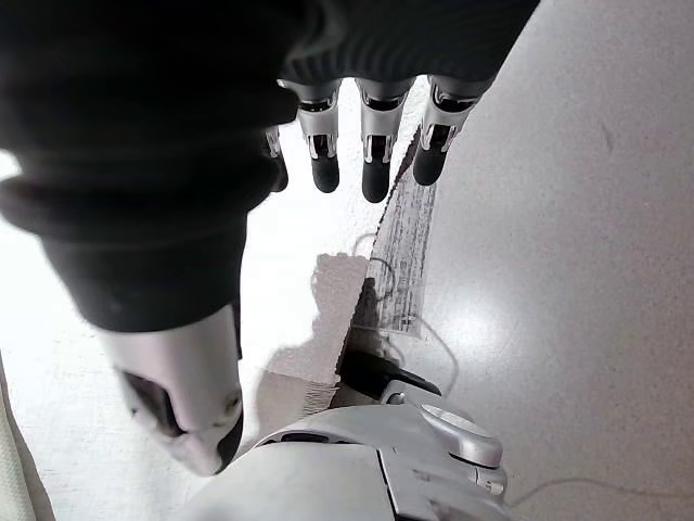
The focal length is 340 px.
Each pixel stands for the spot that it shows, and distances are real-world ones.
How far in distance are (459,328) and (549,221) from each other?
0.24 meters

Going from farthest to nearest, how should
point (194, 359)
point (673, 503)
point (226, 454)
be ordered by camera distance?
point (673, 503) → point (226, 454) → point (194, 359)

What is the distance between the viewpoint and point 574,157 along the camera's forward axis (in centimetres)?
58.1

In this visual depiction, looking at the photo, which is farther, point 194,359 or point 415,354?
point 415,354

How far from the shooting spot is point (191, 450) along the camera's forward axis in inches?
3.41

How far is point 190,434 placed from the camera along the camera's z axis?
0.272 feet

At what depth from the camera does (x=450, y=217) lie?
602mm

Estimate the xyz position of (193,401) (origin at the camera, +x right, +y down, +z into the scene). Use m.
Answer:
(-0.031, 0.028, 0.079)

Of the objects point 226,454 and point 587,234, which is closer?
point 226,454

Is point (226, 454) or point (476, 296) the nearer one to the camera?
point (226, 454)

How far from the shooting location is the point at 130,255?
2.21 inches

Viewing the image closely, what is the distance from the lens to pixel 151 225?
5.4 cm

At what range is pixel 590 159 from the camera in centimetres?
57.8

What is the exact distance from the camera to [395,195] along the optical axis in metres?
0.61

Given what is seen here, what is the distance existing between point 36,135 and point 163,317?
3.4 centimetres

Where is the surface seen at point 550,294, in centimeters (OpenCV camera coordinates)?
(37.2, 3.0, 58.2)

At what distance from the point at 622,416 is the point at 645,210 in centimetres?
34.3

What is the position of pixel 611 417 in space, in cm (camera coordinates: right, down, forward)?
(46.0, 23.0, 56.1)

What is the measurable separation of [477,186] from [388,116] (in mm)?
507

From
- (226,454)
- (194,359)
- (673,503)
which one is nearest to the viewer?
(194,359)

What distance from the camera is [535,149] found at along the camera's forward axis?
587mm

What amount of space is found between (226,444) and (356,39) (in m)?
0.10

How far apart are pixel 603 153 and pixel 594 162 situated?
0.067 feet
